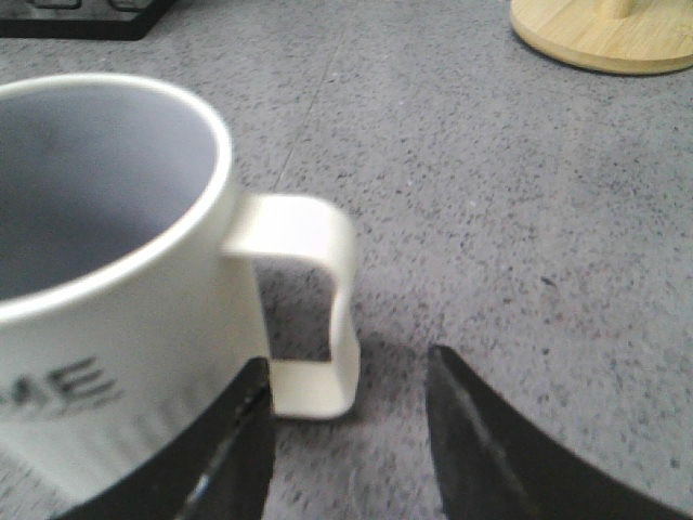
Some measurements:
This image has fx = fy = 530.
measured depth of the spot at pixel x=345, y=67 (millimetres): 335
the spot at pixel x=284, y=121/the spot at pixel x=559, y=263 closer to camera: spot at pixel x=559, y=263
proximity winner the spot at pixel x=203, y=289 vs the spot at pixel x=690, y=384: spot at pixel x=203, y=289
